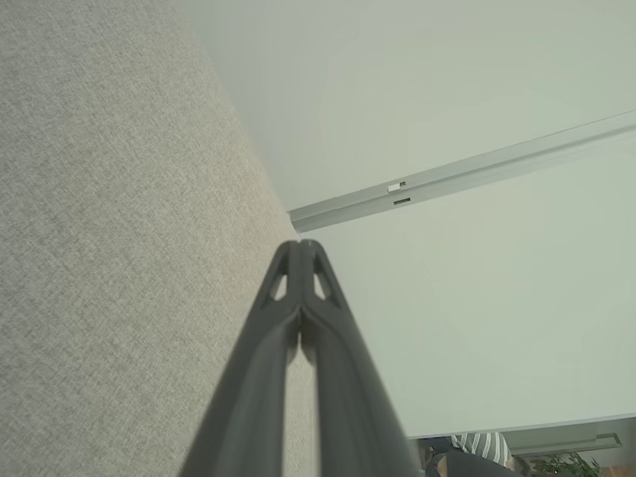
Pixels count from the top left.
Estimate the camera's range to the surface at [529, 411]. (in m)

It's about 1.16 m away.

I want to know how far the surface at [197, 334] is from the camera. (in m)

It's 0.23 m away.

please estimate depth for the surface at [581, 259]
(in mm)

About 814 mm.

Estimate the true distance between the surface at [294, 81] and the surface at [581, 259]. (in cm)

Close to 70 cm.

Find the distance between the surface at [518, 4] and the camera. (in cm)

It's 56 cm away.

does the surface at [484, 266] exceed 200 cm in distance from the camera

No

